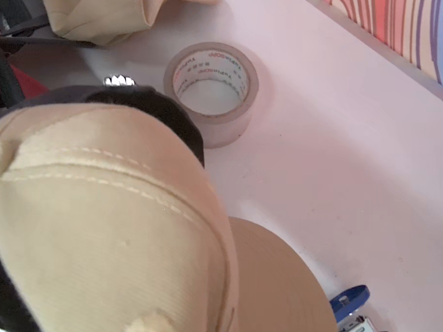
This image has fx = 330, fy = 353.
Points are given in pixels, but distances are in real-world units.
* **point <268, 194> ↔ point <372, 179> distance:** 11.3 cm
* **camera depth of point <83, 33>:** 32.9 cm
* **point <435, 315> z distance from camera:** 30.6 cm
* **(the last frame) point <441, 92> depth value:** 42.2 cm
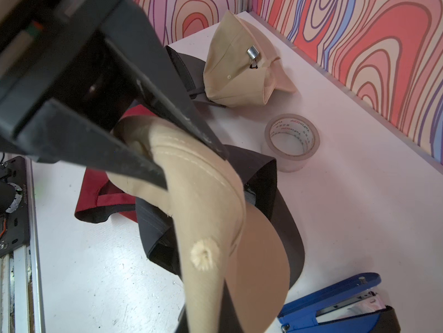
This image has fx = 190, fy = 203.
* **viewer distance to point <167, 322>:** 27.4 cm
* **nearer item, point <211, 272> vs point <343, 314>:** point <211, 272>
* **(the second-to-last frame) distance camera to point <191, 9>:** 44.6 cm
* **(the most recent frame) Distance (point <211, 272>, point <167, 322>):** 28.7 cm
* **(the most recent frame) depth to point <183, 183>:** 8.0 cm
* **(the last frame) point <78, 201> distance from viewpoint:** 29.7 cm
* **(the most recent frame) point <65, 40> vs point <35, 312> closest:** point <65, 40>
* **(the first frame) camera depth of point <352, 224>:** 33.7 cm
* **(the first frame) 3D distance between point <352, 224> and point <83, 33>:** 32.9 cm
